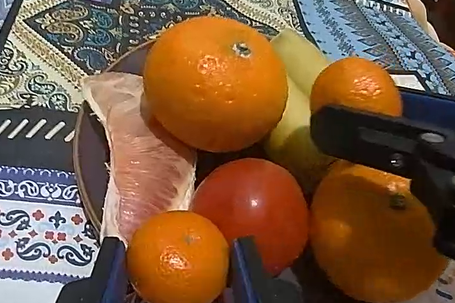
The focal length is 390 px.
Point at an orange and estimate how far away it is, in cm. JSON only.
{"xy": [214, 75], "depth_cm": 14.8}
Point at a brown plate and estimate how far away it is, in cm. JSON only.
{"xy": [320, 294], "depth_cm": 15.7}
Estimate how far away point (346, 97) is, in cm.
13.3
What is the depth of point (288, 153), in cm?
16.8
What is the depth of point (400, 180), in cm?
13.2
